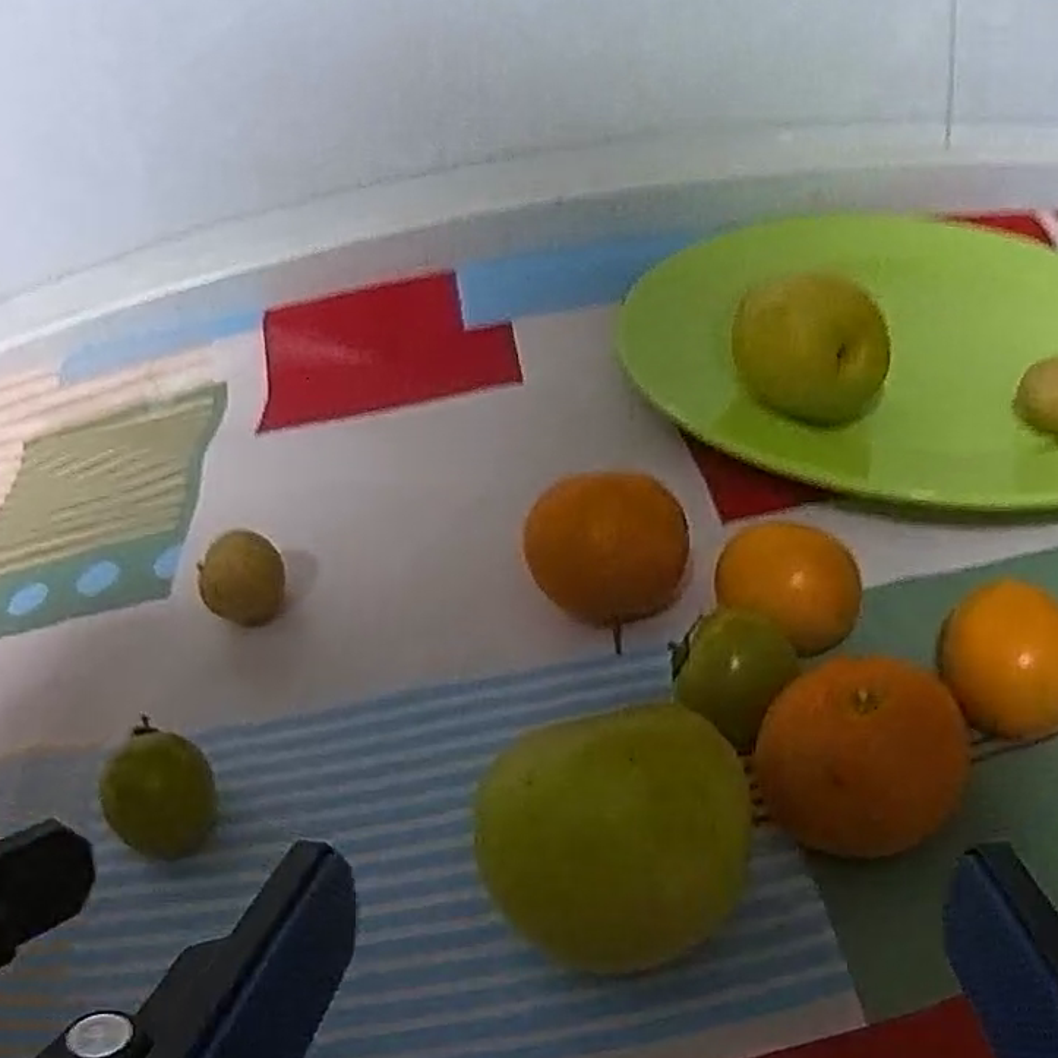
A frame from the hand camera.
Width of the large green apple at (x=811, y=335) please. Measure in cm. Tell me briefly.
Close to 4.9 cm.
how far away is the plate from the camera in this shot
Measure in cm. Answer in a sentence.
Its depth is about 34.5 cm.
